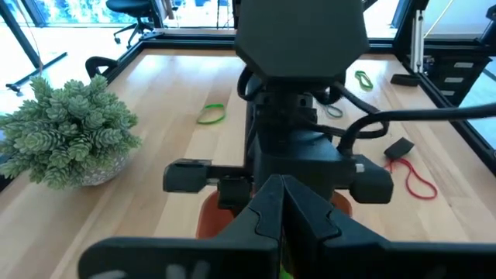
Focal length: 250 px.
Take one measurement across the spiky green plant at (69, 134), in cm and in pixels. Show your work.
Physical size ≈ 12.8 cm
Edge pixels: (69, 82), (70, 185)
Apparent size = √((70 - 69)² + (185 - 82)²) = 103 px
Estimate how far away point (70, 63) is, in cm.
260.1
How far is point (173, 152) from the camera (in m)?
0.407
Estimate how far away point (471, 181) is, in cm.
35.7
